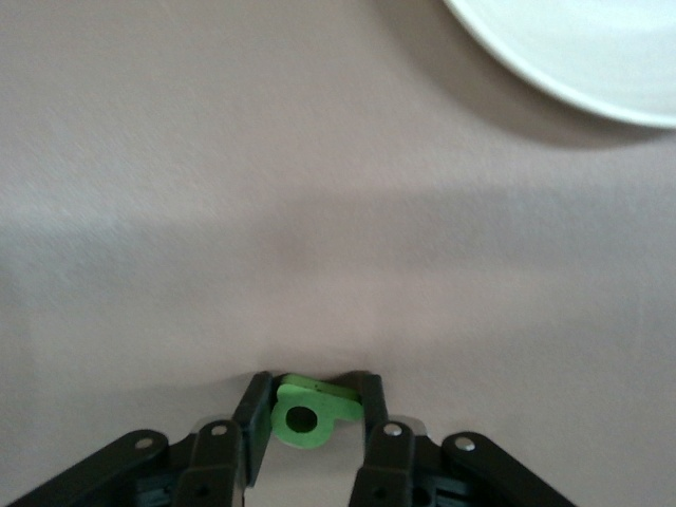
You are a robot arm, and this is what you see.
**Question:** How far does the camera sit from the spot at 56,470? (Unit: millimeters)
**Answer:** 158 millimeters.

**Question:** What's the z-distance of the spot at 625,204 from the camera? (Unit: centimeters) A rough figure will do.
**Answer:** 16 centimeters.

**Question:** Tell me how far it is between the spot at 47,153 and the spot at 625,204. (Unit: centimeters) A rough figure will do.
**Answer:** 22 centimeters.

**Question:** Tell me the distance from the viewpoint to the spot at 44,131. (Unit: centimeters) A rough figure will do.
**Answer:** 15 centimeters.

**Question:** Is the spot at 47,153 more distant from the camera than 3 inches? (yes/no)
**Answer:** Yes.

